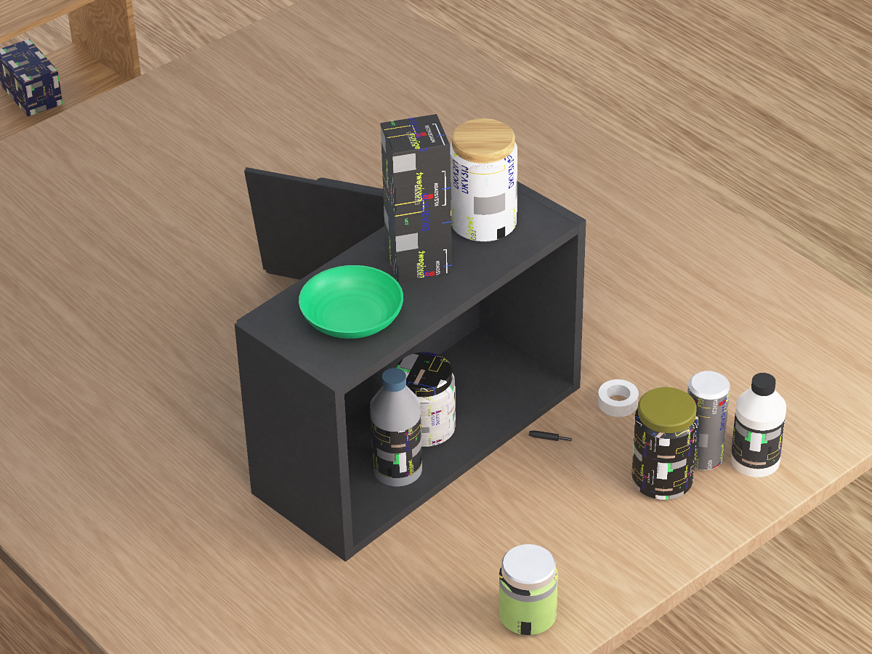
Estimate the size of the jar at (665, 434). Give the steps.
Actual size ≈ 14.6 cm
Edge pixels: (660, 498), (669, 387)
Size in pixels = √((669 − 660)² + (498 − 387)²) = 111 px
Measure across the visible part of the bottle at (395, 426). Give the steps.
Actual size ≈ 6.3 cm
Edge pixels: (370, 427), (420, 426)
Size in pixels = √((420 − 370)² + (427 − 426)²) = 50 px
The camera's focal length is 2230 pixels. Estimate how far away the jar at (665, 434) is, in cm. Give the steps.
Distance from the camera = focal length × actual size ÷ size in pixels = 2230 × 14.6 ÷ 111 = 293.3 cm
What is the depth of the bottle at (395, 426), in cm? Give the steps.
Distance from the camera = focal length × actual size ÷ size in pixels = 2230 × 6.3 ÷ 50 = 281.0 cm
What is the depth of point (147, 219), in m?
3.316
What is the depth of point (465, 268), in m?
2.762
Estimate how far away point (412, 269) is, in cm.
273.7
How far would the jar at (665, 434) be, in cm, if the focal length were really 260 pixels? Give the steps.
Distance from the camera = focal length × actual size ÷ size in pixels = 260 × 14.6 ÷ 111 = 34.2 cm
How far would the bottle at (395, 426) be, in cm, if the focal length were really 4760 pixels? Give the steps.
Distance from the camera = focal length × actual size ÷ size in pixels = 4760 × 6.3 ÷ 50 = 599.8 cm
